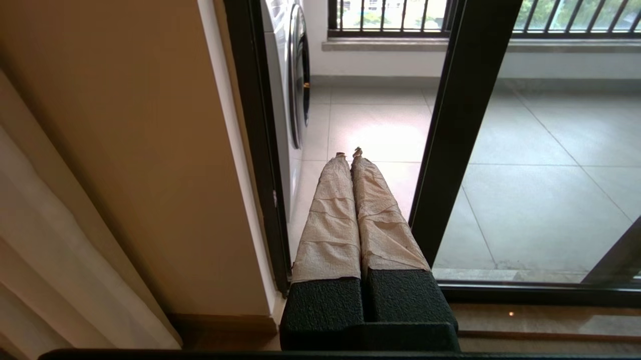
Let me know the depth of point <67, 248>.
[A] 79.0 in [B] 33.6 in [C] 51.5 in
B

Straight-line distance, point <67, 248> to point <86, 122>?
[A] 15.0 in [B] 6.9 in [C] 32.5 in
A

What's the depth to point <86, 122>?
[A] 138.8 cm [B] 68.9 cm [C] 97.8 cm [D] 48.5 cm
B

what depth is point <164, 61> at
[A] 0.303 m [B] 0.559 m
B

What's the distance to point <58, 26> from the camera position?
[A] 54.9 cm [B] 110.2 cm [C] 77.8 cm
A

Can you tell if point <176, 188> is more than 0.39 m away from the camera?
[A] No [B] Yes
B

